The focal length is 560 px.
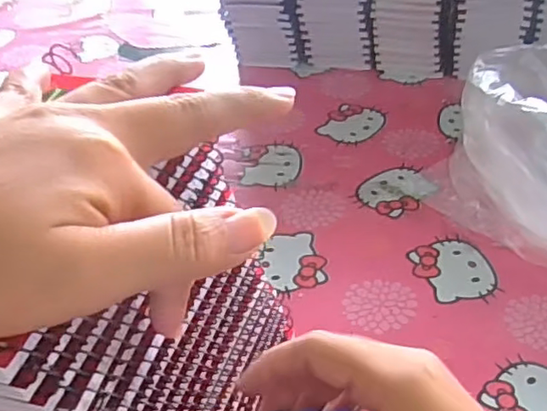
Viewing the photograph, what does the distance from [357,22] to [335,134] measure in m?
0.173

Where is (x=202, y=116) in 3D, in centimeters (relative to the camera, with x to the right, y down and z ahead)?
(-2.3, -3.0, 21.7)

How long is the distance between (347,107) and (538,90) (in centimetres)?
24.7

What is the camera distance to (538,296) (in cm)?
48.2

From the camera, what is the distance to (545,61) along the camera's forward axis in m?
0.579

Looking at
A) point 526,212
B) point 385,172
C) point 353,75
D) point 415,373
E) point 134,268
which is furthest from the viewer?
point 353,75

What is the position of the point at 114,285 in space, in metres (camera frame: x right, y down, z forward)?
(-0.042, 0.023, 0.163)

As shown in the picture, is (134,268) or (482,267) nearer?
(134,268)

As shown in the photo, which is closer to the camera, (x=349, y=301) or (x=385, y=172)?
(x=349, y=301)

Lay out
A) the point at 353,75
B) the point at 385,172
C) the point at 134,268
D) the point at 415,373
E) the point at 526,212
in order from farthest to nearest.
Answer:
1. the point at 353,75
2. the point at 385,172
3. the point at 526,212
4. the point at 415,373
5. the point at 134,268

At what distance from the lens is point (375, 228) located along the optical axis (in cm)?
58.3

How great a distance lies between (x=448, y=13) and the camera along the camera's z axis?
730 millimetres

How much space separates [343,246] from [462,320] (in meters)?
0.147

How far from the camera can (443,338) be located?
0.463m

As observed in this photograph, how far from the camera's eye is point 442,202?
596 millimetres

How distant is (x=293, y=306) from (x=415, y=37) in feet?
1.436

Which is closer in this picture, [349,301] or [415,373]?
[415,373]

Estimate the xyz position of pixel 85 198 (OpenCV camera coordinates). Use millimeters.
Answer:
(-49, -1, 167)

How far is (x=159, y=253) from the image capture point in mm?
167

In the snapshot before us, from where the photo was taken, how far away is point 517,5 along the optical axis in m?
0.697

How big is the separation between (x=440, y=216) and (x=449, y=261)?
0.067m

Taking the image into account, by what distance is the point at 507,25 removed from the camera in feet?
2.350
